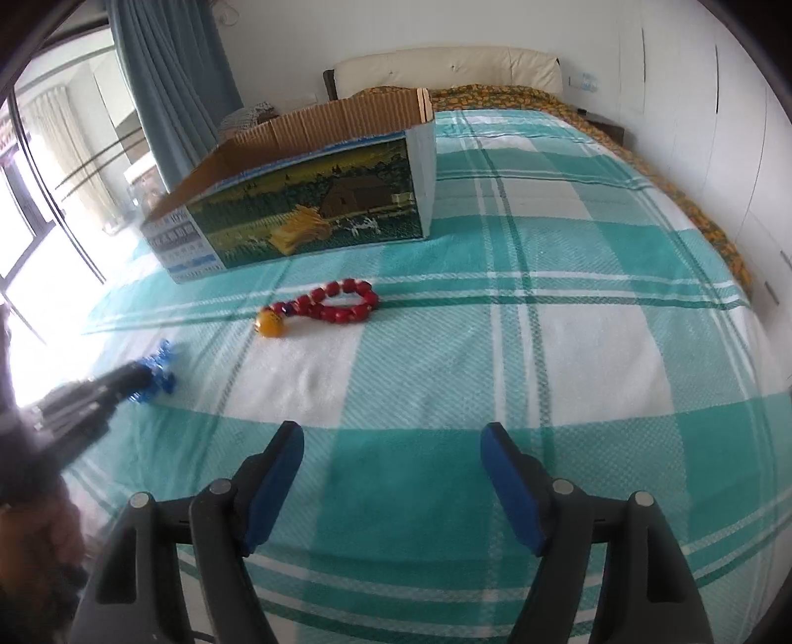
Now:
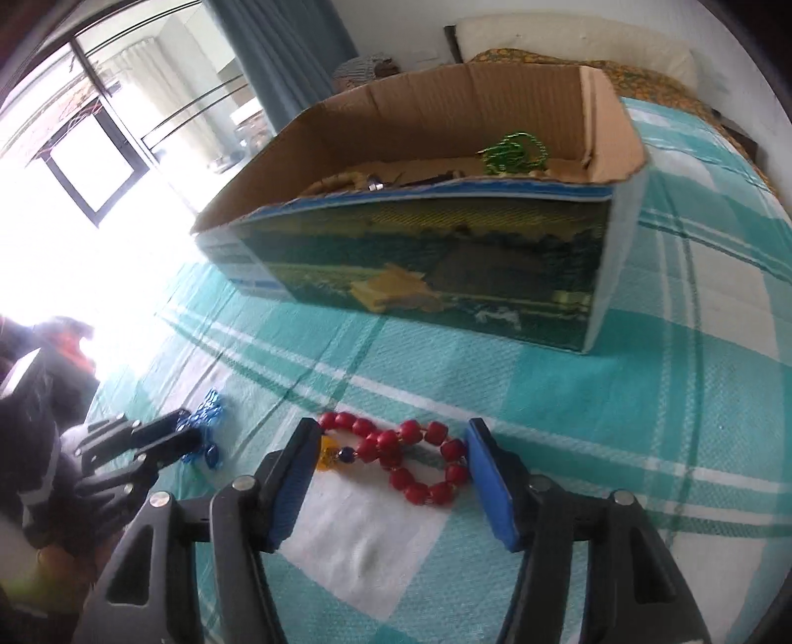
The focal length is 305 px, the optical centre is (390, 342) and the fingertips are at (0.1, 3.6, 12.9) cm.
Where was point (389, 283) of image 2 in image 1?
[296, 222]
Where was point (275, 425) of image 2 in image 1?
[222, 339]
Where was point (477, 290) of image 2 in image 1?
[349, 209]
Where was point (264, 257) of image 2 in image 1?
[207, 229]
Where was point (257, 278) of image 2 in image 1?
[196, 256]
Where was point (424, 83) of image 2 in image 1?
[309, 116]
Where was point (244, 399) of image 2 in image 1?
[192, 338]
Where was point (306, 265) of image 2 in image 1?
[239, 226]
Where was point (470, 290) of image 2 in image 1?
[345, 210]
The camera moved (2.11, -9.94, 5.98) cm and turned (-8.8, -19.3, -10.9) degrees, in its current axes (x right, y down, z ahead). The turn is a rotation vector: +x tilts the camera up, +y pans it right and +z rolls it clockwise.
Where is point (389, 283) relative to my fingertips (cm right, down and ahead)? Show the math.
Match in image 1: (296, 222)
Lens distortion: too large to triangulate
Depth by eye ≈ 14.1 cm
Right of the camera = (x - centre x) * depth / focal length = (389 - 390) * 14.1 / 305 = 0.0 cm
Down from the camera = (y - centre y) * depth / focal length = (283 - 342) * 14.1 / 305 = -2.7 cm
Offset = (right, down, depth) - fingertips = (0.0, -2.7, 14.1) - (0.1, 3.6, 12.9) = (-0.1, -6.3, 1.2) cm
Would closing now pinch that exact spot? no
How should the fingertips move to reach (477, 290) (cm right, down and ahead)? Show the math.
Match in image 1: (349, 209)
Lens distortion: too large to triangulate
Depth by eye ≈ 11.8 cm
Right of the camera ≈ 3.5 cm
Down from the camera ≈ -2.1 cm
Offset = (right, down, depth) - fingertips = (3.5, -2.1, 11.8) - (0.1, 3.6, 12.9) = (3.4, -5.7, -1.1) cm
Would closing now pinch that exact spot? no
